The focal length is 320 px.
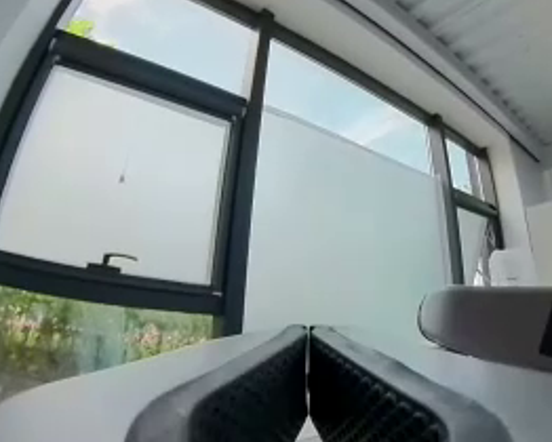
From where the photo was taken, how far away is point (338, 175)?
1.79 meters

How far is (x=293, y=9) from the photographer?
1582 millimetres

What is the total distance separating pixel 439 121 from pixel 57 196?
2853 millimetres

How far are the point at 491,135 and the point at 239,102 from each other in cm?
286.4

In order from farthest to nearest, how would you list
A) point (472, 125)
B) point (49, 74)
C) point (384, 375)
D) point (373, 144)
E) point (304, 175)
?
point (472, 125) → point (373, 144) → point (304, 175) → point (49, 74) → point (384, 375)

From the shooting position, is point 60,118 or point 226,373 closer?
point 226,373

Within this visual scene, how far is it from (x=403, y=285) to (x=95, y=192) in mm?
1763

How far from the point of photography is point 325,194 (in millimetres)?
1707

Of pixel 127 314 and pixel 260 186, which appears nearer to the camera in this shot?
pixel 127 314

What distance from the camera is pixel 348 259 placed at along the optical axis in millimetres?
1711

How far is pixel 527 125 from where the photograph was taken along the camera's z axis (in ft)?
10.28

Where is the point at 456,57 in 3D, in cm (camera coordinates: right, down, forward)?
(150.5, -134.1, 216.8)

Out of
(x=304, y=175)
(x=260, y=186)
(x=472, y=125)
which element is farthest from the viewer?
(x=472, y=125)

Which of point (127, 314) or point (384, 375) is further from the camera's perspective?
point (127, 314)

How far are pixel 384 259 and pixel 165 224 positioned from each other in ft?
4.25

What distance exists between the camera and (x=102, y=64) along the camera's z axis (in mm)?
1092

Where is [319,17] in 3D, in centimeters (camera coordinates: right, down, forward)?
(24.2, -120.7, 163.0)

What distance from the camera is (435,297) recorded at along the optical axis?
4.98 inches

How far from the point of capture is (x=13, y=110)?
888 millimetres

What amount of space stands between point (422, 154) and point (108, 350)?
2502 millimetres

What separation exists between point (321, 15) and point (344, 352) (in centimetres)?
197.7

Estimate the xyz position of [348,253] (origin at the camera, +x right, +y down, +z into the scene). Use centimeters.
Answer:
(39.5, 18.5, 172.0)

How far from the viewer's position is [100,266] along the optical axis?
104.2 cm
